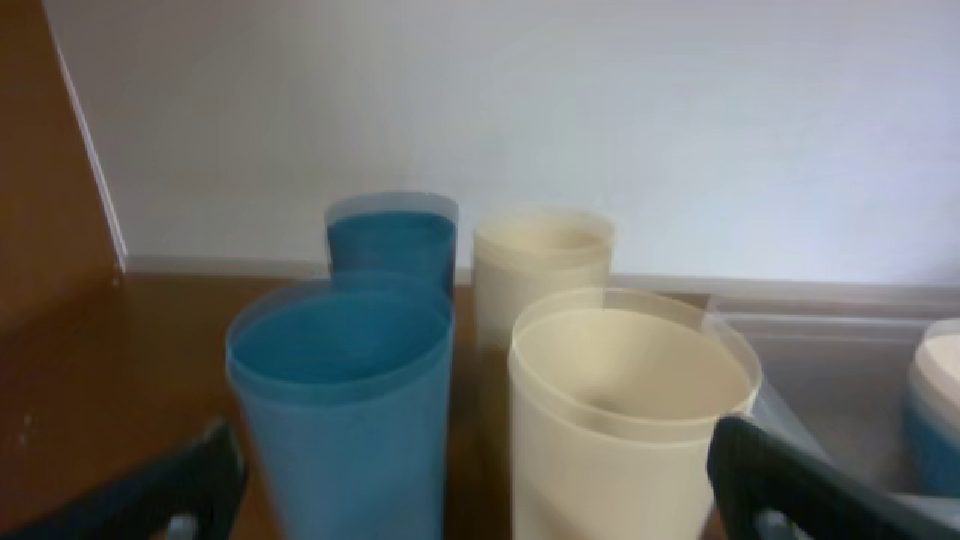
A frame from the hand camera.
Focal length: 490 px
Prompt: Distance from the jaw tips to the container at (632, 368) along the approach axis? [m] A rough figure will do. Just the number.
Response: 0.11

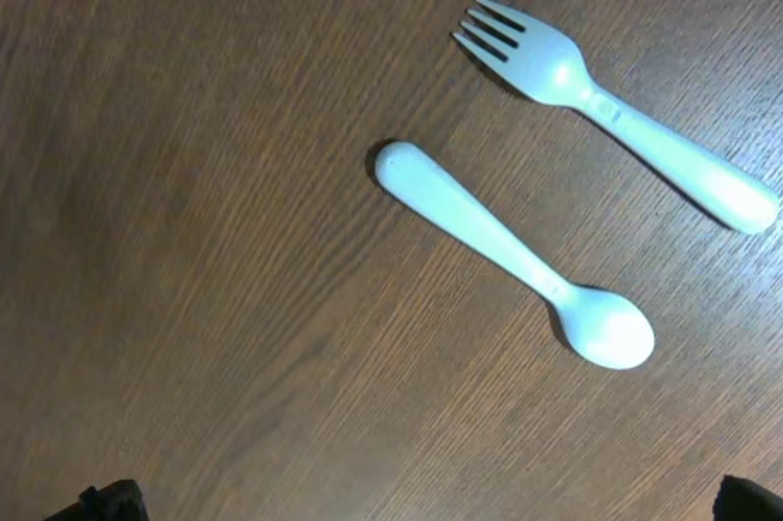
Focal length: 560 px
Prompt: Distance from the jaw tips to the fork along the approach axis? [m] A rough figure will do. Just the number.
Response: 0.17

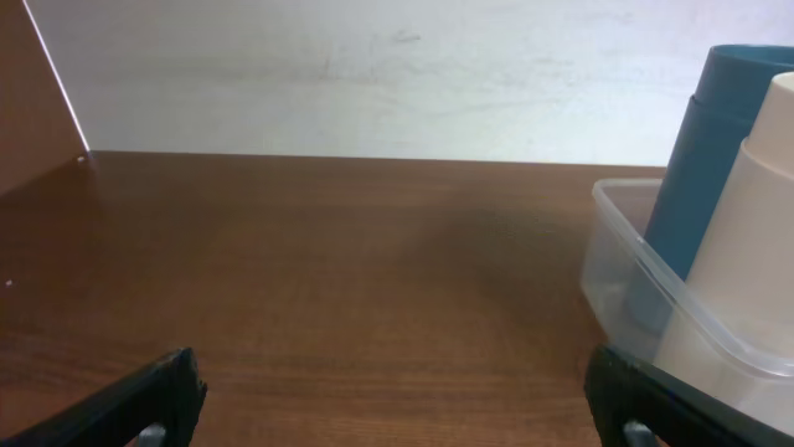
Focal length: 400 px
Prompt: Distance from the jaw tips to the container at (751, 371) along the approach axis? [m] A rough figure will do. Just the number.
Response: 0.07

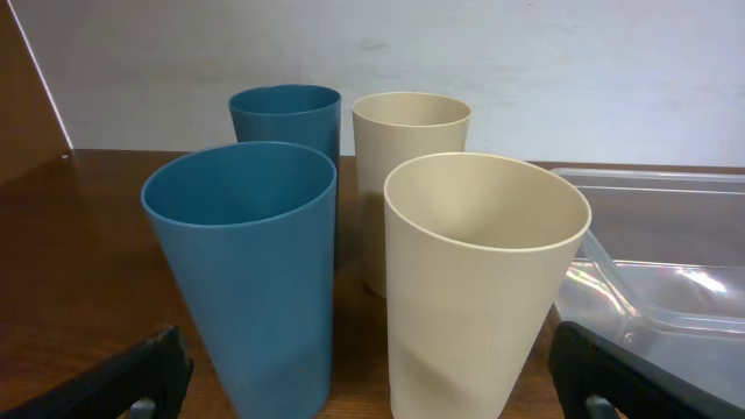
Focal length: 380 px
Prompt: Distance from the jaw tips to the blue cup at (239, 199) along the approach axis? [m] A rough figure will do. Just the number.
Response: 0.14

